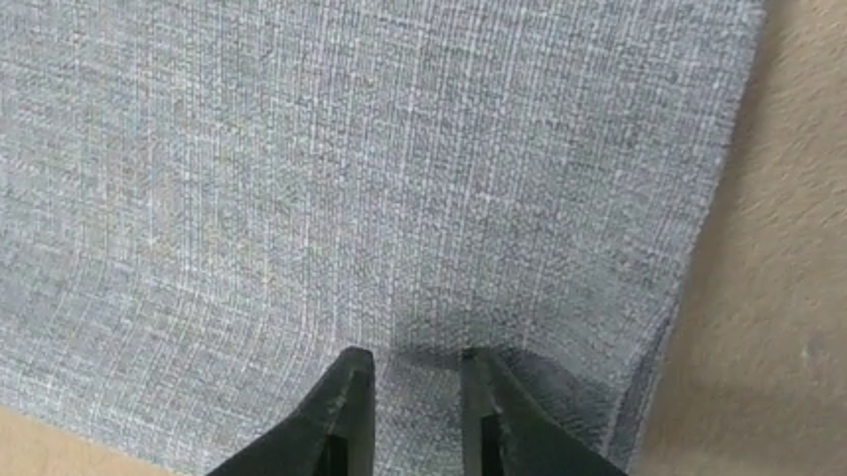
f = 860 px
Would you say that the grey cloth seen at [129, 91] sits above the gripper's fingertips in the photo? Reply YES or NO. YES.
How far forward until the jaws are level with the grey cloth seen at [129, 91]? 4.3 cm.
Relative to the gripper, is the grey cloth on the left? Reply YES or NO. YES.
